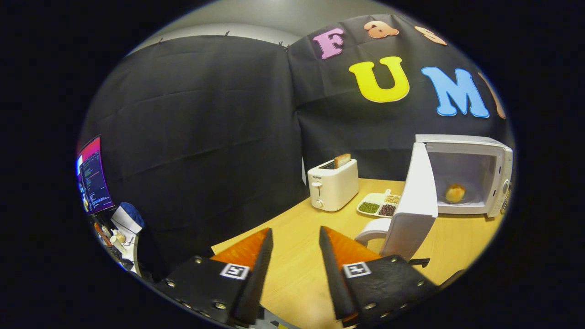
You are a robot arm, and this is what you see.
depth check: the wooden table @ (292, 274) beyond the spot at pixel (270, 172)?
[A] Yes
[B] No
B
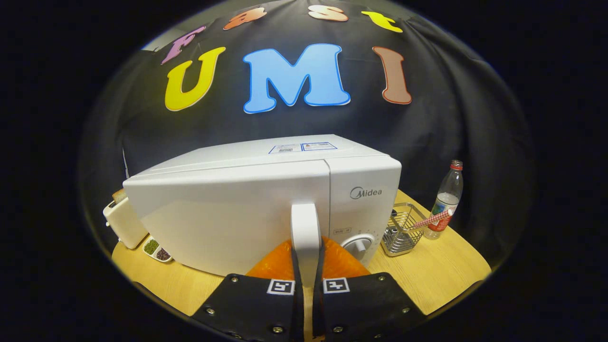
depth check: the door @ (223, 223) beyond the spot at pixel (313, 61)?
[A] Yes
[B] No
B
